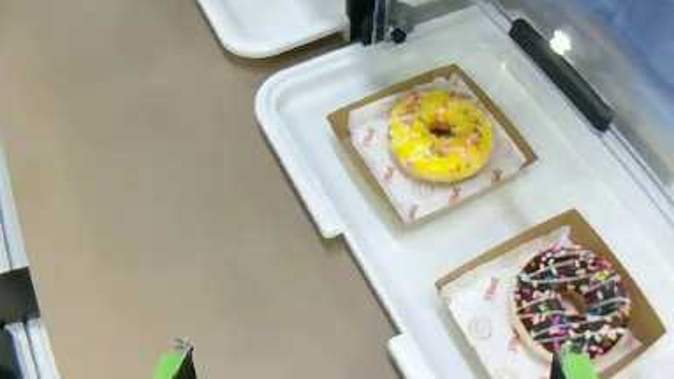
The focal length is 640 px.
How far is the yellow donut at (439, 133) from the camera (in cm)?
56.6
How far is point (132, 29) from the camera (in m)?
0.674
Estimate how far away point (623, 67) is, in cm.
38.2
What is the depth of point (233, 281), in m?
0.509
